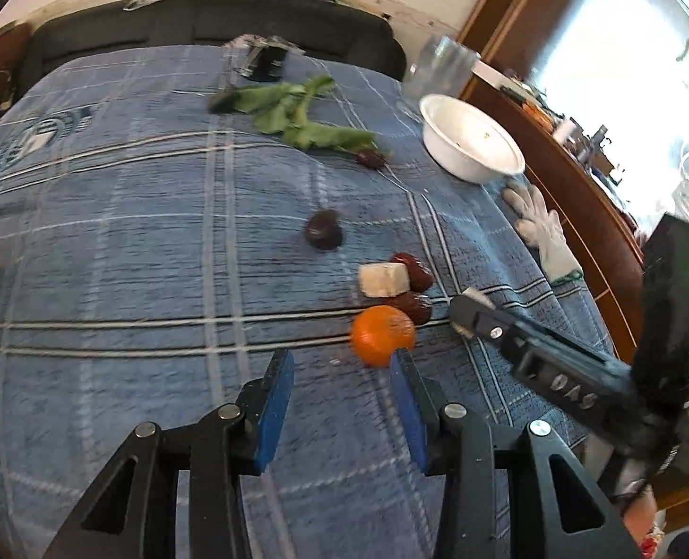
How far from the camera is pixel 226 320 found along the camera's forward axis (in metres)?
0.139

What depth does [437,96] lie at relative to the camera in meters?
0.313

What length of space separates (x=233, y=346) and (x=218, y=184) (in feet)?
0.378

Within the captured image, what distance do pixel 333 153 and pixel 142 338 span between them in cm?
21.6

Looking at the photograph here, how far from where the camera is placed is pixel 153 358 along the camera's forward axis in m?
0.115

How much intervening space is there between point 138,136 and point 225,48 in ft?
1.135

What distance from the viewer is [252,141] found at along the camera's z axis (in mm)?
217

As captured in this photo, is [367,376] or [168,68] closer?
[367,376]

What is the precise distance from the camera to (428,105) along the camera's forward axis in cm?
30.1

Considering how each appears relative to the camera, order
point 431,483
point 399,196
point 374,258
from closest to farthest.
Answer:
point 431,483
point 374,258
point 399,196

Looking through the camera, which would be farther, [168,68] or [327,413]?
[168,68]

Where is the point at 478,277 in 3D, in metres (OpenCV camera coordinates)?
(0.107, -0.002, 0.215)

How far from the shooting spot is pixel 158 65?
0.280m

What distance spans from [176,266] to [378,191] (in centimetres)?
15.6

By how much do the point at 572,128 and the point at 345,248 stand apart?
2.652 ft

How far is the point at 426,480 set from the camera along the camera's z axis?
0.123 meters

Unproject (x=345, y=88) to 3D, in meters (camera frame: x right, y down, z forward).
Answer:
(0.001, -0.288, 0.371)

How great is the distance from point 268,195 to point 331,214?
0.162 ft

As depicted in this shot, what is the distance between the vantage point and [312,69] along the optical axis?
38.2 cm

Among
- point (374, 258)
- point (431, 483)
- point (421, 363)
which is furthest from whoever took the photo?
point (374, 258)

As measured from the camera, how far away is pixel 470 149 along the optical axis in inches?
13.63

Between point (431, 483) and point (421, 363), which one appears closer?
point (431, 483)

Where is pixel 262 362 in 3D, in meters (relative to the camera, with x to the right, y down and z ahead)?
(-0.040, 0.041, 0.135)
